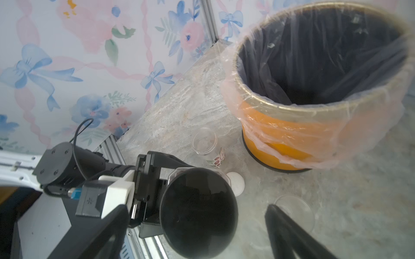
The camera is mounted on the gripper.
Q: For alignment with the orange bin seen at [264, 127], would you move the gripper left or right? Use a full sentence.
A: The lateral correction needed for the orange bin seen at [264, 127] is to the right.
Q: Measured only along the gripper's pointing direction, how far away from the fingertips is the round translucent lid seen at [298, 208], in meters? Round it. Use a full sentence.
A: Along where the gripper points, the separation between its tips and the round translucent lid seen at [298, 208] is 0.18 m.
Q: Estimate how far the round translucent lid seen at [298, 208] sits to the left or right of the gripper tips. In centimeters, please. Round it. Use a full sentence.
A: The left/right displacement of the round translucent lid seen at [298, 208] relative to the tool tip is 25 cm right.
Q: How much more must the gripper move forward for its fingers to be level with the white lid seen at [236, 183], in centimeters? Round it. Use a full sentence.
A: In the gripper's forward direction, the gap from the tips to the white lid seen at [236, 183] measures 25 cm.
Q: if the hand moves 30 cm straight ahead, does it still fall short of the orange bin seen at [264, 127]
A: No.
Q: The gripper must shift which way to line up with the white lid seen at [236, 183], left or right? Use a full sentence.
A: Relative to the gripper, the white lid seen at [236, 183] is on the right.
